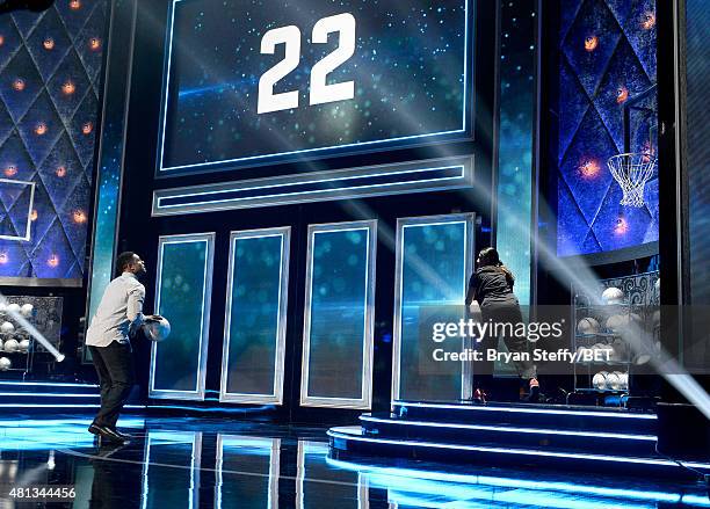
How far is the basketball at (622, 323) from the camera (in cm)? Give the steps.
Endpoints: (607, 328), (636, 314)
Physical span ≈ 26.7 cm
Apparent span = √((636 - 607)² + (328 - 314)²) = 32 px
Focal length ≈ 830 px
Depth = focal length × physical span / apparent span = 830 × 26.7 / 32 = 692.5 cm
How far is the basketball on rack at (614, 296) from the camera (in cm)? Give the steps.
Endpoints: (601, 295), (623, 295)
Physical span ≈ 18.7 cm
Apparent span = 623 - 601 = 22 px
Depth = focal length × physical span / apparent span = 830 × 18.7 / 22 = 705.5 cm
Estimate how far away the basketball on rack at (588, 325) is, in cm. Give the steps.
Endpoints: (576, 326), (599, 326)
Physical span ≈ 19.7 cm
Apparent span = 599 - 576 = 23 px
Depth = focal length × physical span / apparent span = 830 × 19.7 / 23 = 710.9 cm
